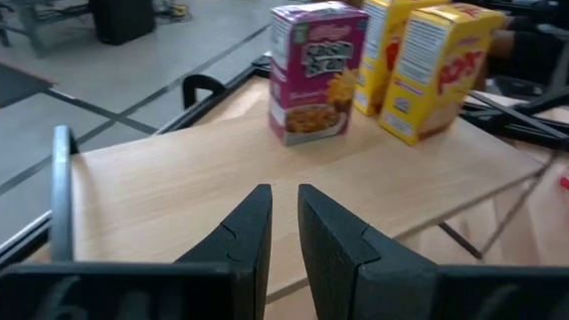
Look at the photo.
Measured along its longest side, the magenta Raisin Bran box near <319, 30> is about five inches.
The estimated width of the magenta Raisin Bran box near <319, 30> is three inches.
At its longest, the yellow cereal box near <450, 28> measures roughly five inches.
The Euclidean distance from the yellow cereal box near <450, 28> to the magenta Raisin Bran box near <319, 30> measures four inches.
